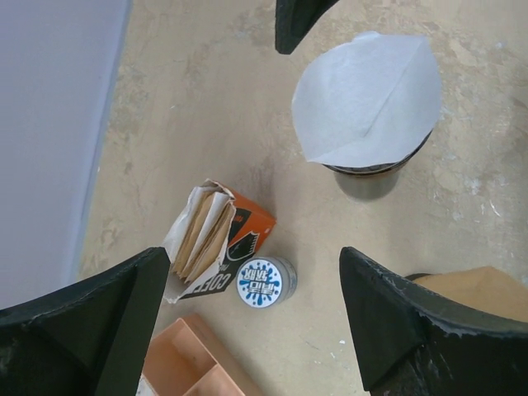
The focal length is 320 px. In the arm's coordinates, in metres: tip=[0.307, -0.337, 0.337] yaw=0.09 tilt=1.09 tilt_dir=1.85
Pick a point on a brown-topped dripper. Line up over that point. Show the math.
Brown-topped dripper: at (466, 285)
Going straight down, the gripper lands at: (336, 268)
Offset right in the picture ≈ 0.110 m
Offset up in the picture ≈ -0.016 m
Picture right, in the arm's axes = (cos(yaw), sin(yaw)) = (cos(0.09), sin(0.09)) = (0.996, 0.090)
Picture up, in the arm's axes = (-sin(yaw), cos(yaw)) = (-0.090, 0.996)
Move = offset right × picture right + offset up × picture up = 0.110 × (0.996, 0.090) + (-0.016) × (-0.090, 0.996) = (0.111, -0.006) m
Goal = tip + move = (0.307, -0.337) + (0.111, -0.006) = (0.418, -0.343) m
Distance to move = √(0.111² + (-0.006)²) = 0.111 m
Lined up to begin with (within 0.02 m)? 0.111 ≥ 0.02, so no
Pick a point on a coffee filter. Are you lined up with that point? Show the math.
Coffee filter: at (363, 99)
Going straight down, the gripper lands at: (336, 268)
Offset right in the picture ≈ 0.055 m
Offset up in the picture ≈ 0.118 m
Picture right, in the arm's axes = (cos(yaw), sin(yaw)) = (cos(0.09), sin(0.09)) = (0.996, 0.090)
Picture up, in the arm's axes = (-sin(yaw), cos(yaw)) = (-0.090, 0.996)
Move = offset right × picture right + offset up × picture up = 0.055 × (0.996, 0.090) + 0.118 × (-0.090, 0.996) = (0.044, 0.122) m
Goal = tip + move = (0.307, -0.337) + (0.044, 0.122) = (0.351, -0.215) m
Distance to move = √(0.044² + 0.122²) = 0.130 m
Lined up (within 0.02 m)? 0.130 ≥ 0.02, so no
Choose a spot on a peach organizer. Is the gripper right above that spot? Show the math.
Peach organizer: at (194, 363)
Going straight down, the gripper lands at: (336, 268)
Offset right in the picture ≈ -0.214 m
Offset up in the picture ≈ -0.138 m
Picture right, in the arm's axes = (cos(yaw), sin(yaw)) = (cos(0.09), sin(0.09)) = (0.996, 0.090)
Picture up, in the arm's axes = (-sin(yaw), cos(yaw)) = (-0.090, 0.996)
Move = offset right × picture right + offset up × picture up = -0.214 × (0.996, 0.090) + (-0.138) × (-0.090, 0.996) = (-0.201, -0.157) m
Goal = tip + move = (0.307, -0.337) + (-0.201, -0.157) = (0.106, -0.494) m
Distance to move = √((-0.201)² + (-0.157)²) = 0.255 m
Lined up (within 0.02 m)? 0.255 ≥ 0.02, so no
